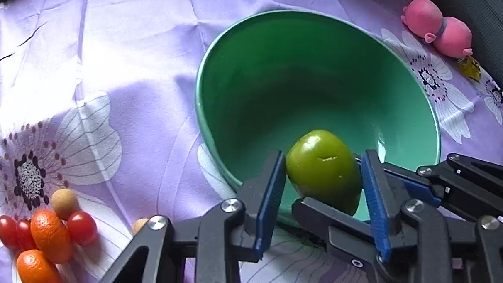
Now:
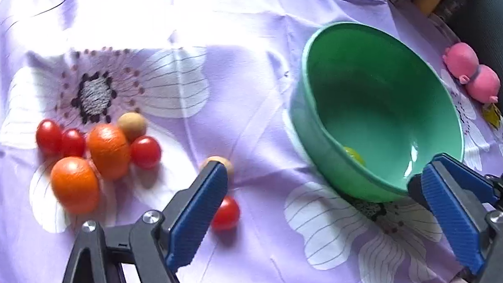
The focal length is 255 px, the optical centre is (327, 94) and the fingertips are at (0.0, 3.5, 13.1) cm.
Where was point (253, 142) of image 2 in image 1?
[172, 194]
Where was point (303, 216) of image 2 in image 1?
[247, 270]
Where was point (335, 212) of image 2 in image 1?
[284, 258]
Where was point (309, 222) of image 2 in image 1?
[256, 275]
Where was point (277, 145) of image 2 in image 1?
[198, 193]
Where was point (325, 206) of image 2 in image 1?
[270, 254]
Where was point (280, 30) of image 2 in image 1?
[195, 42]
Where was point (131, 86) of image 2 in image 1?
[54, 159]
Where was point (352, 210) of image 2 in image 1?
[306, 251]
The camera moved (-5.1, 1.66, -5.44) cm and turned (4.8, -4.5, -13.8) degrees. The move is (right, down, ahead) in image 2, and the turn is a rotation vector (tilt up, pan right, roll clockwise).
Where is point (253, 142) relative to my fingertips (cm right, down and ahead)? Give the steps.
Match in image 1: (172, 194)
Lens distortion: too large to triangulate
Depth ~ 20.3 cm
Right of the camera ~ -6.2 cm
Down from the camera ~ 4.0 cm
From the fingertips = (right, down, depth) - fingertips = (-6.2, 4.0, 20.3) - (0.0, 3.5, 13.1) = (-6.2, 0.5, 7.2) cm
If I closed now, would that point be between the fingertips? no
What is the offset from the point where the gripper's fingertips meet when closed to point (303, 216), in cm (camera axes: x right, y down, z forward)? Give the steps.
Match in image 1: (247, 270)
Lens distortion: too large to triangulate
Depth ~ 18.5 cm
Right of the camera ~ -2.0 cm
Down from the camera ~ 9.7 cm
From the fingertips = (right, down, depth) - fingertips = (-2.0, 9.7, 18.5) - (0.0, 3.5, 13.1) = (-2.0, 6.2, 5.4) cm
If I closed now, would that point be between the fingertips? no
